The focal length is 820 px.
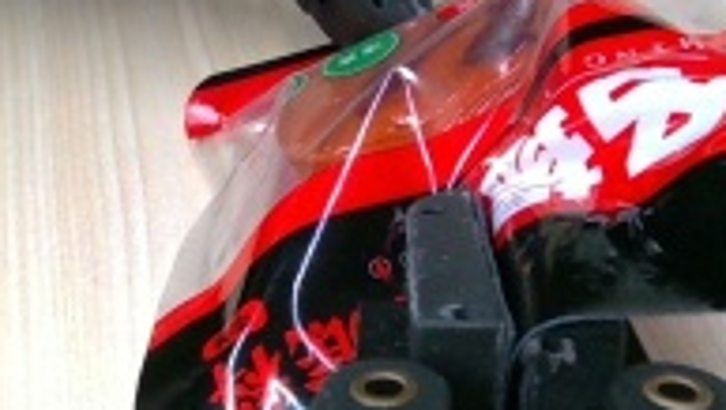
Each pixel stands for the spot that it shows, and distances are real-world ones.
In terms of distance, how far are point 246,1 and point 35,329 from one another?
0.101 metres

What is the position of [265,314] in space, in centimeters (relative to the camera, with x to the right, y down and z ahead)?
(-1.1, 1.3, 9.6)

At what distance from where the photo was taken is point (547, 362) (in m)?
0.077

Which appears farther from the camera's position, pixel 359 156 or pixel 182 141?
pixel 182 141

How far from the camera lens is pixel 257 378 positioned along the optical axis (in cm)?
9.2

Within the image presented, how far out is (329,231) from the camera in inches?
4.02

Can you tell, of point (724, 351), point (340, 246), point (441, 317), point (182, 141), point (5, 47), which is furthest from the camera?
point (5, 47)

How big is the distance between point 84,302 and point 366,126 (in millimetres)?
91

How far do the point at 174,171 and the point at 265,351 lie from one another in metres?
0.111

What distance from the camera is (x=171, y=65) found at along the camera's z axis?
0.219 meters

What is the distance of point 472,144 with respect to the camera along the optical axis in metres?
0.105

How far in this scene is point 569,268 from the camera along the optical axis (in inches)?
3.27

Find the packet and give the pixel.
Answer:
(656, 122)

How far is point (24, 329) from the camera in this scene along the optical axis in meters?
0.184

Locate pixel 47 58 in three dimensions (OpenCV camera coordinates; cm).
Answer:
(-9.0, -4.2, 23.7)

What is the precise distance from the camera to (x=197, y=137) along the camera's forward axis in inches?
7.72

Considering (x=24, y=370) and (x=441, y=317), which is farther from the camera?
(x=24, y=370)

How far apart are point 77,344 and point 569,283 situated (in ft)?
0.418
